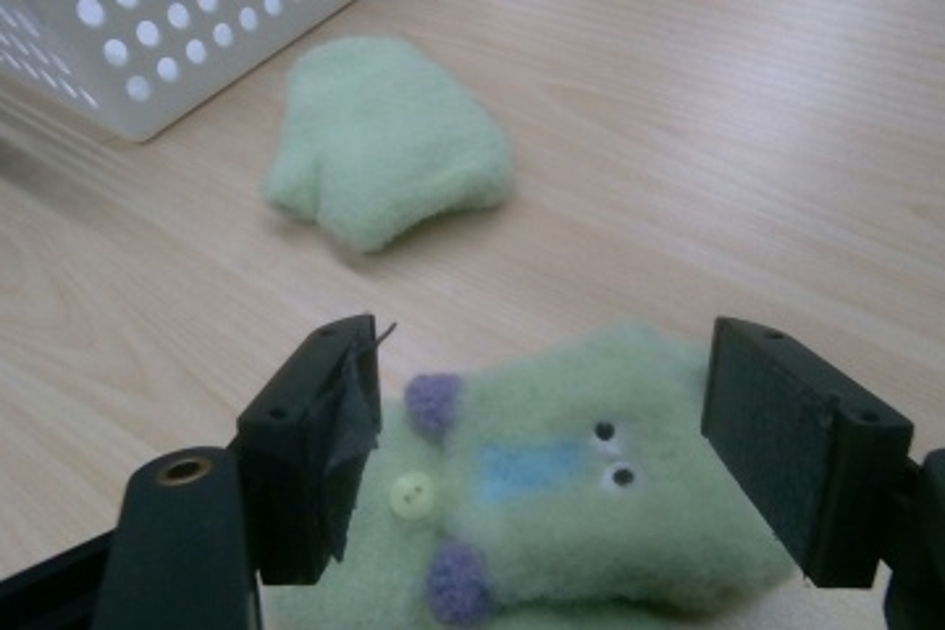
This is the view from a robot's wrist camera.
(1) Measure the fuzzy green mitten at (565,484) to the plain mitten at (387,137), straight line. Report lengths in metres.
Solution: 0.139
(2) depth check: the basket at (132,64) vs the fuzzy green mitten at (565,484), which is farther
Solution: basket
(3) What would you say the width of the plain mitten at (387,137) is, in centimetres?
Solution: 8.4
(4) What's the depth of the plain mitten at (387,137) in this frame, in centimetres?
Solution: 20.8
